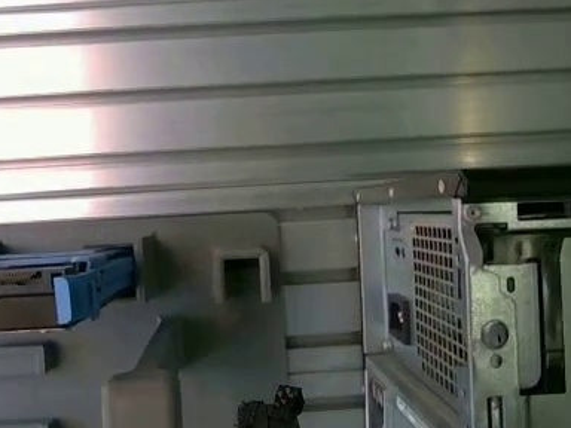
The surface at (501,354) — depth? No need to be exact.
Approx. 21 centimeters.
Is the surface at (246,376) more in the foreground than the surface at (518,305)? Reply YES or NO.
NO.
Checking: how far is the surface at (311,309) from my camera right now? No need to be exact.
Approx. 37 centimeters.
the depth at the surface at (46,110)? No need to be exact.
Approx. 36 centimeters.
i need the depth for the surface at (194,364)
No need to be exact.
Approx. 36 centimeters.
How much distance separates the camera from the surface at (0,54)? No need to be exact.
Approx. 35 centimeters.
